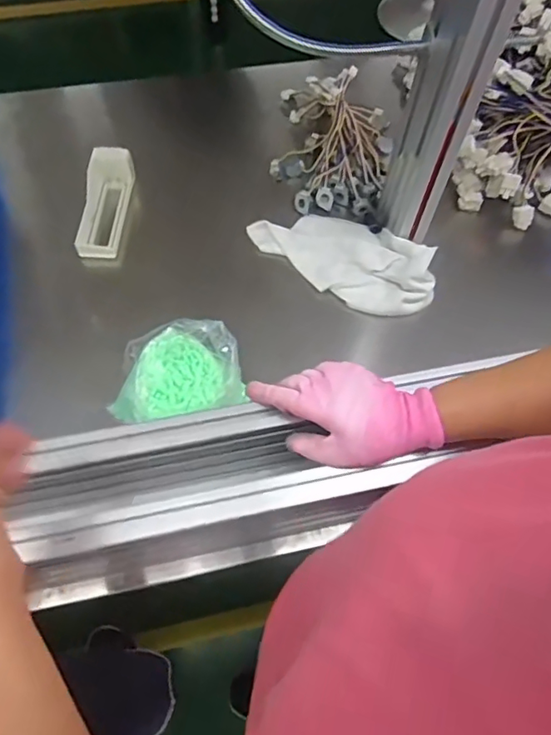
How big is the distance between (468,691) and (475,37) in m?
0.58

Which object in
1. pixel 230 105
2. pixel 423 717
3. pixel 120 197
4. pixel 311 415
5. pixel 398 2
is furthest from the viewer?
pixel 398 2

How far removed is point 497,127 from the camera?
2.509 feet

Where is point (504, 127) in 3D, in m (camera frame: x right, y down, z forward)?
(0.314, -0.327, 0.757)

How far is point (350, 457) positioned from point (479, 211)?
524mm

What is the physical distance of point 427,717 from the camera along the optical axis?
23.8 cm

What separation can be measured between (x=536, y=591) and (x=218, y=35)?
1333 mm

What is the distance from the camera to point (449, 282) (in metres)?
0.88

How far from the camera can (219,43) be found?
1.27 metres

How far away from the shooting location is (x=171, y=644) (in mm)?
1203

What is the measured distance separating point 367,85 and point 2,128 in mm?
624

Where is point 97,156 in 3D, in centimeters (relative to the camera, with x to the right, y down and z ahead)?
(-25.6, -30.4, 79.8)

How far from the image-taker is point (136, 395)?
21.91 inches

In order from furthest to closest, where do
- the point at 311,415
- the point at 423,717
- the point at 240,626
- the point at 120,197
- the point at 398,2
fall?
1. the point at 398,2
2. the point at 240,626
3. the point at 120,197
4. the point at 311,415
5. the point at 423,717

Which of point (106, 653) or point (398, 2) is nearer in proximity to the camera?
point (106, 653)

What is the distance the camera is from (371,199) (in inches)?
32.31

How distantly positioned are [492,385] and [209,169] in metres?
0.76

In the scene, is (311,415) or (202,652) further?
(202,652)

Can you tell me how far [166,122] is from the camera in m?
0.99

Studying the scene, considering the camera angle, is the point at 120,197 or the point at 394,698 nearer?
the point at 394,698

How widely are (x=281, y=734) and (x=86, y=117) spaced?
1.00m

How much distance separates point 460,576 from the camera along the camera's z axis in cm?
27.9

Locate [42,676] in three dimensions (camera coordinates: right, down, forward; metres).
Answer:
(-0.138, 0.184, 0.330)
